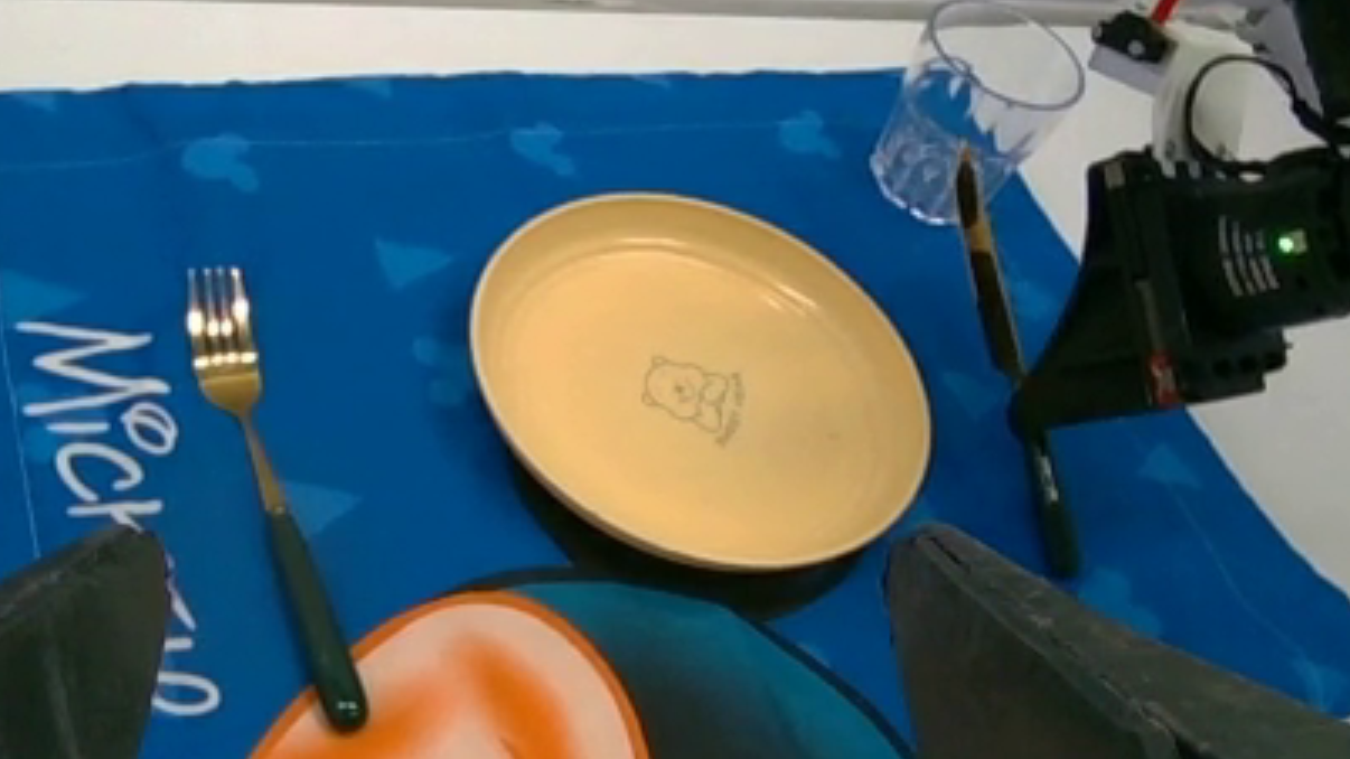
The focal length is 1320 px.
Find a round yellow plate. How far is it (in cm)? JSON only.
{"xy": [690, 374], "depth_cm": 56.7}
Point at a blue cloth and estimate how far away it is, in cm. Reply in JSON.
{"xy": [41, 223], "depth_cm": 52.9}
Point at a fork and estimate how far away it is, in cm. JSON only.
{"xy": [219, 310], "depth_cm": 51.9}
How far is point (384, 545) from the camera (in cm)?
47.9
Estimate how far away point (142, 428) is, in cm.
48.2
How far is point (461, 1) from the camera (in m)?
0.708
